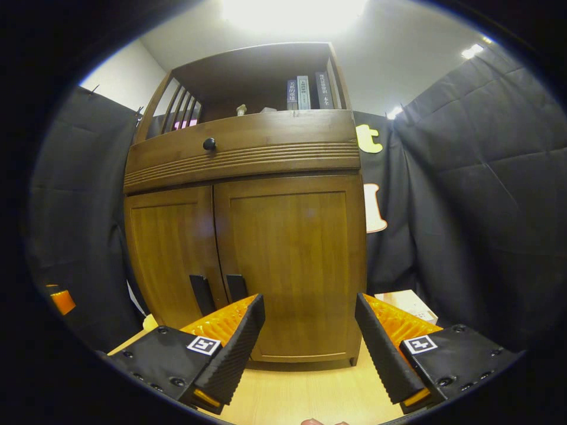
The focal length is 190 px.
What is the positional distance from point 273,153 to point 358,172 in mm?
159

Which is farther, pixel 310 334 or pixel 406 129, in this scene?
pixel 406 129

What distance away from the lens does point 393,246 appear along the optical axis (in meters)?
0.95

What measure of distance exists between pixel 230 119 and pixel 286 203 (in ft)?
0.78

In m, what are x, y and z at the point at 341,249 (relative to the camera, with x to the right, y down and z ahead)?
(0.102, 0.075, 0.322)

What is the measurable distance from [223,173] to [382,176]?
101.3 cm

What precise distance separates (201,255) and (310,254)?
0.22 m

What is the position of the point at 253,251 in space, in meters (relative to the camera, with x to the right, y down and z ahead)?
(-0.057, 0.081, 0.339)

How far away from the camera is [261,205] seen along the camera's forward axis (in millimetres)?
336

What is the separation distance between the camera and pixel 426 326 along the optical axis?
66mm

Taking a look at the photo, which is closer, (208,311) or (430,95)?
(208,311)

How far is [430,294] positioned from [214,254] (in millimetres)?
1079

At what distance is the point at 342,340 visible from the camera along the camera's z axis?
0.33 metres

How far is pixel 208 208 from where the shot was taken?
34.6 centimetres

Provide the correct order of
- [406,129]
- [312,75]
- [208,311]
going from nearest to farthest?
[208,311] < [312,75] < [406,129]

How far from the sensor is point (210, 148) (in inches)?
12.98

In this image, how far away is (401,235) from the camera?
3.119 ft

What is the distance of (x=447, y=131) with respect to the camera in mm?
599

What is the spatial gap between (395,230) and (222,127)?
1.05 metres

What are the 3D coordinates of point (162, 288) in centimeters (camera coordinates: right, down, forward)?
(-30.7, 20.6, 36.2)

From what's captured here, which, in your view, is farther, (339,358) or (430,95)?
(430,95)

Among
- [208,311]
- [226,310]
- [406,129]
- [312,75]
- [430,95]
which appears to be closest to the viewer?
[226,310]

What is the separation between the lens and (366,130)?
1105 millimetres
